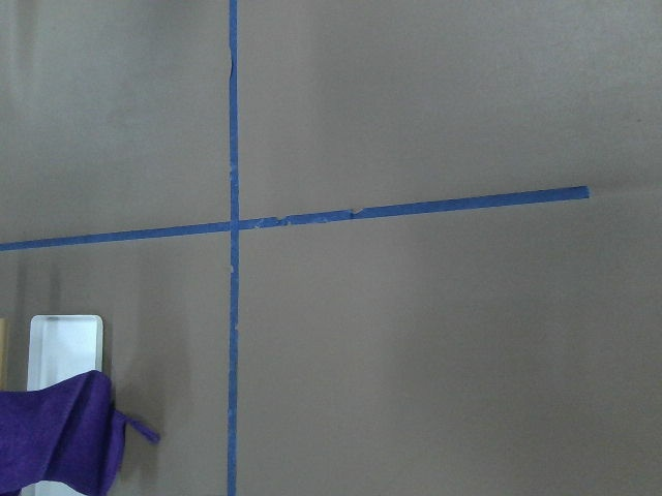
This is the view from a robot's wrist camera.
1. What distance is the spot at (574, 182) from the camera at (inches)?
15in
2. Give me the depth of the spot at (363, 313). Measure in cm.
43cm
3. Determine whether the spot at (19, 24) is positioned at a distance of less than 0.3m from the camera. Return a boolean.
false
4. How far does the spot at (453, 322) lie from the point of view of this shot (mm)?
403mm
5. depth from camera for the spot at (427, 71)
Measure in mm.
434mm
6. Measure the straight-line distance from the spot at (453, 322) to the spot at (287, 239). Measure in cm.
18cm
